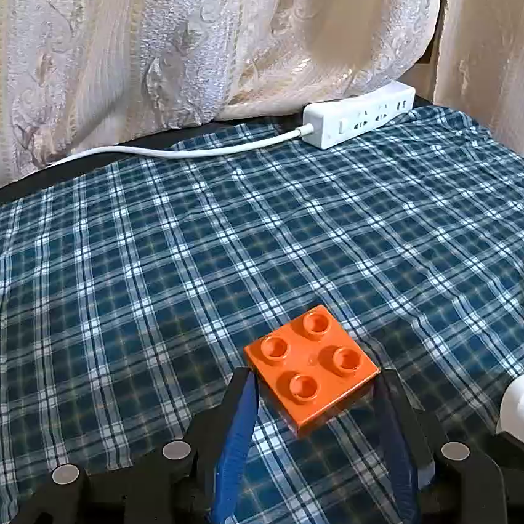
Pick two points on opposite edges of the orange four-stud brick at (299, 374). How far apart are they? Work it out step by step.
Real size ≈ 3.1 cm
Endpoints: (269, 395), (352, 339)
Size in the image = sqrt((352 - 269)^2 + (395 - 339)^2) = 100 px
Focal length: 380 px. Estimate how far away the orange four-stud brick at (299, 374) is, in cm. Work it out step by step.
Depth = focal length * real size / size in the image = 380 * 3.1 / 100 = 11.8 cm
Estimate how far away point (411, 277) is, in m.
0.262
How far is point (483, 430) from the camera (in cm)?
18.5
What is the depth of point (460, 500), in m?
0.063
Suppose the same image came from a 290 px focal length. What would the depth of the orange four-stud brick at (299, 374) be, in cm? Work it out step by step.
Depth = focal length * real size / size in the image = 290 * 3.1 / 100 = 9.0 cm
